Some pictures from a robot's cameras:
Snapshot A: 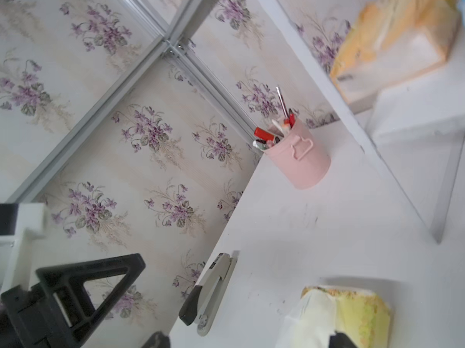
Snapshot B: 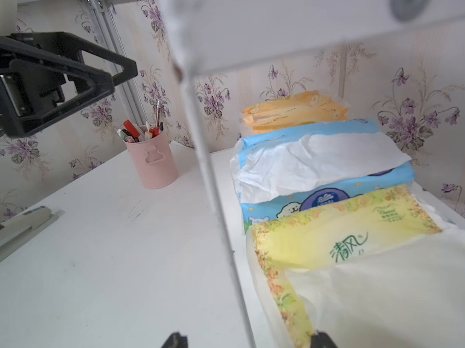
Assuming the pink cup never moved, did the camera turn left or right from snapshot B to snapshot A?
left
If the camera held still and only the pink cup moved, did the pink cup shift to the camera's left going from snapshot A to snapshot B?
yes
